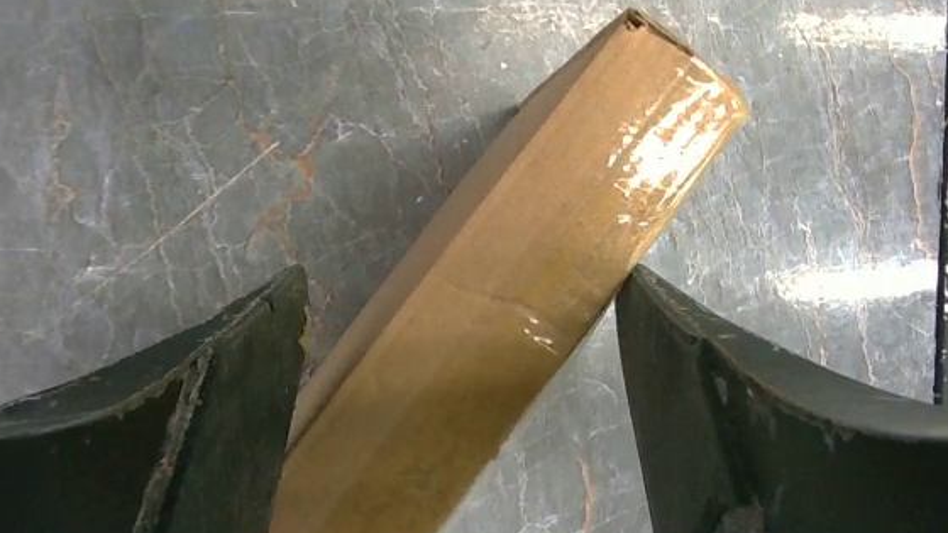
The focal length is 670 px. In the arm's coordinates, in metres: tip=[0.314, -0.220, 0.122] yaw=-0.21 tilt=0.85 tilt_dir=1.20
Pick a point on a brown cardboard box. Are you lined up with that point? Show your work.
Brown cardboard box: at (413, 403)
Going straight down, the gripper lands at: (460, 284)
Gap right in the image ~ -0.012 m
Gap up in the image ~ -0.021 m
Image right, in the arm's axes = (cos(yaw), sin(yaw)) = (cos(-0.21), sin(-0.21)) = (0.978, -0.208)
Image up, in the arm's axes = (-sin(yaw), cos(yaw)) = (0.208, 0.978)
Move = gap right * image right + gap up * image up = -0.012 * (0.978, -0.208) + (-0.021) * (0.208, 0.978) = (-0.016, -0.018) m
New position = tip + move = (0.314, -0.220) + (-0.016, -0.018) = (0.298, -0.238) m
Distance to move = sqrt((-0.016)**2 + (-0.018)**2) = 0.024 m
Lined up (within 0.02 m)? 0.024 >= 0.02, so no
